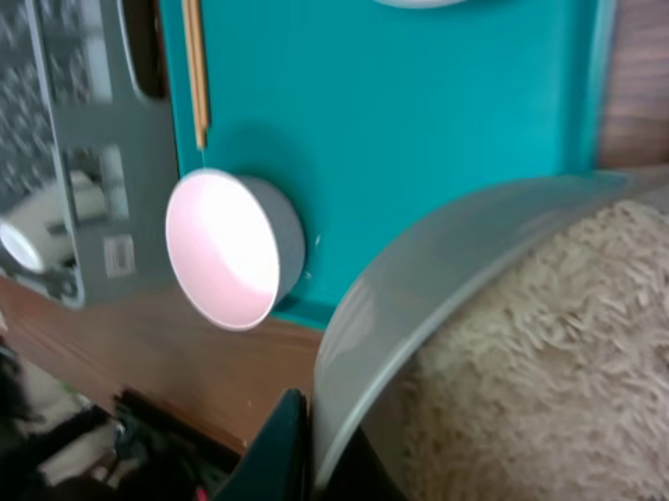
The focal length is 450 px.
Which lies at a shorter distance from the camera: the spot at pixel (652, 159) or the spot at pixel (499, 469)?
the spot at pixel (499, 469)
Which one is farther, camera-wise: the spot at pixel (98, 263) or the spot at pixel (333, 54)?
the spot at pixel (98, 263)
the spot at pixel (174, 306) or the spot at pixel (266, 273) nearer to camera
the spot at pixel (266, 273)
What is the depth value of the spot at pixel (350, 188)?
approx. 12.2 inches
